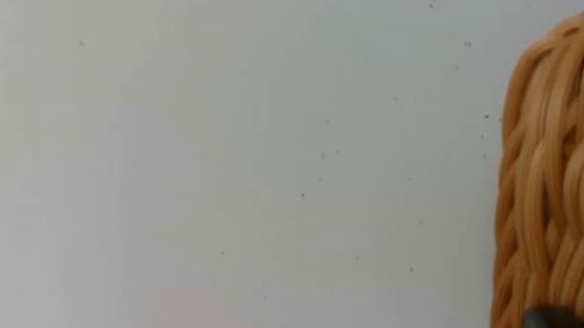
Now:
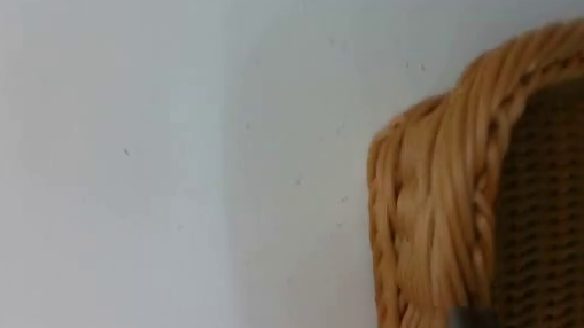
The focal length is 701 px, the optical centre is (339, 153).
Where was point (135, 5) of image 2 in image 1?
out of view
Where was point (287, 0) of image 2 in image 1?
out of view
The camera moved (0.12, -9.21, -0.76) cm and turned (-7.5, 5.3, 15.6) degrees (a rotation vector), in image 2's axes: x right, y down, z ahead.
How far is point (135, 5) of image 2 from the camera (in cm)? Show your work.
Same point in image 1: out of view, so can't triangulate
Estimated depth ~ 18.8 cm
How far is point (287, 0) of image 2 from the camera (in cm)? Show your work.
Same point in image 1: out of view, so can't triangulate
Estimated depth ~ 21.2 cm
